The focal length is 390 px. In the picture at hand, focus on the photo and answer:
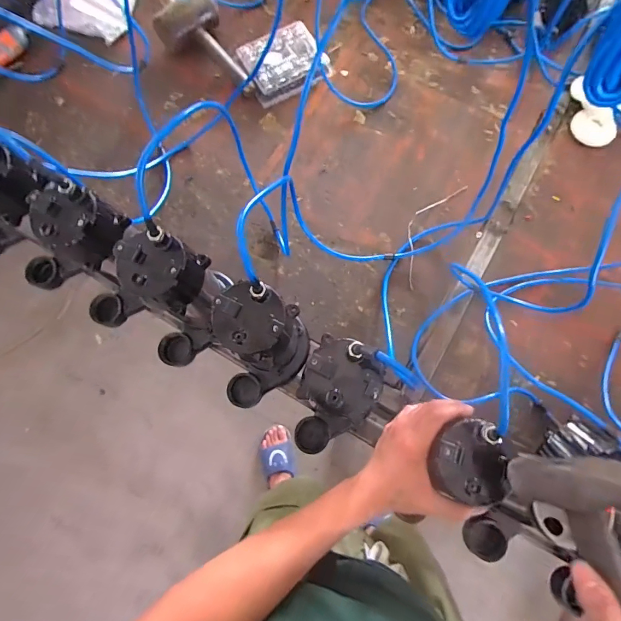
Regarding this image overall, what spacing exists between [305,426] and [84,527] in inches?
47.60

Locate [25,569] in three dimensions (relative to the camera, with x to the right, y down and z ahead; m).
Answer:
(-0.943, 0.858, 1.284)

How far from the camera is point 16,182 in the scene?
52.9 cm

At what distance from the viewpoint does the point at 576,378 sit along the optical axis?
2.107 ft

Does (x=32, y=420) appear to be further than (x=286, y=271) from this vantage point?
Yes

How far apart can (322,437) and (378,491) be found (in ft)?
0.644

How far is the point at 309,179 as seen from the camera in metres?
0.774

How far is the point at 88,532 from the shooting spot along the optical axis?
1.349 metres

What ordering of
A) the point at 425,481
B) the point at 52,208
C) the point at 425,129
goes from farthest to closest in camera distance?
1. the point at 425,129
2. the point at 52,208
3. the point at 425,481

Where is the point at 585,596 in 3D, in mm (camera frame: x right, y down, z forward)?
(203, 212, 286)

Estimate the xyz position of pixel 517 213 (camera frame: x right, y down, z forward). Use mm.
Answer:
(388, -182, 726)

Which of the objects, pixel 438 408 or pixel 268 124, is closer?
pixel 438 408

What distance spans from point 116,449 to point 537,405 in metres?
1.355

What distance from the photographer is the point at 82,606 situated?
1.269 meters

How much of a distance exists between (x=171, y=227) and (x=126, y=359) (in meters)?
0.805

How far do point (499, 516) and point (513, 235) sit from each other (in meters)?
0.477

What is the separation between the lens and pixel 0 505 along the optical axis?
133.8 cm

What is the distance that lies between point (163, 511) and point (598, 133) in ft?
5.446

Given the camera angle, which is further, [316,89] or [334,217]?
[316,89]

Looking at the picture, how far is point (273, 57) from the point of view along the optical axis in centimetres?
80.6

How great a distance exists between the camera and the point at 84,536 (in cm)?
134.1

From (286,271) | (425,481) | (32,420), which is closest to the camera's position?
(425,481)

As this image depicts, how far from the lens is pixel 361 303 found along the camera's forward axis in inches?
27.24
